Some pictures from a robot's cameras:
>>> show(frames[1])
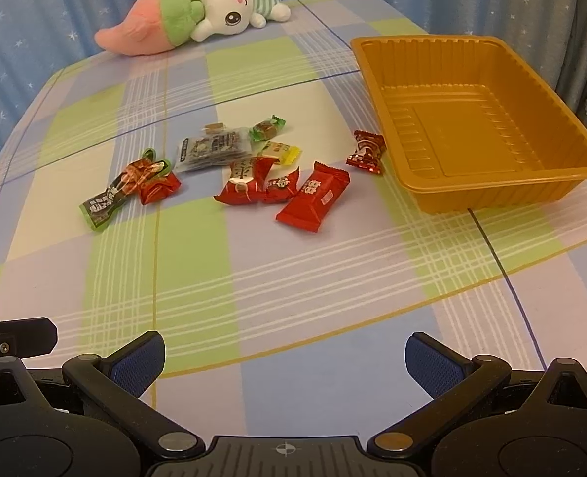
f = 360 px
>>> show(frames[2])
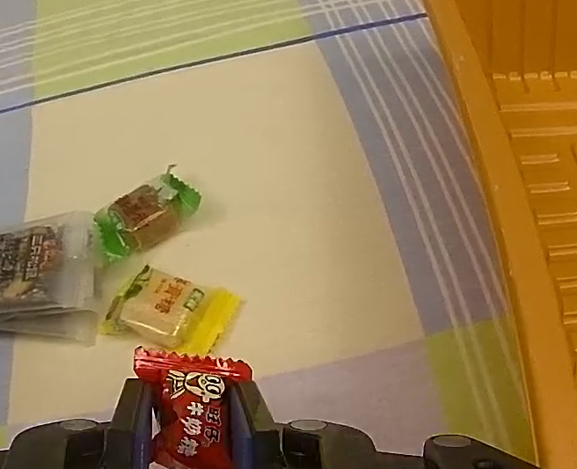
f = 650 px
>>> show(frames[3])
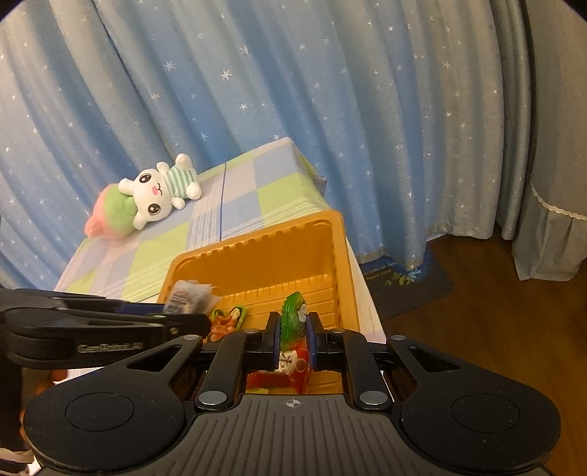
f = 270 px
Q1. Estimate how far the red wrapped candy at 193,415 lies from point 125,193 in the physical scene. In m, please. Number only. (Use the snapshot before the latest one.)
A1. 0.161

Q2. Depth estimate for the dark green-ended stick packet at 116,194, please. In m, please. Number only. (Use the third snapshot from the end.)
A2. 0.364

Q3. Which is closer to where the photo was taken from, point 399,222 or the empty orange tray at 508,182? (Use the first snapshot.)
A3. empty orange tray at 508,182

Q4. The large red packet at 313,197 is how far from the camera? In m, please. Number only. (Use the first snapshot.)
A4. 0.310

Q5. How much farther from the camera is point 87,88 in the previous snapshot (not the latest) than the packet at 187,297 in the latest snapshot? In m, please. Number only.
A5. 0.115

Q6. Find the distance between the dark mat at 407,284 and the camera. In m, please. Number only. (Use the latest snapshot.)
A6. 1.093

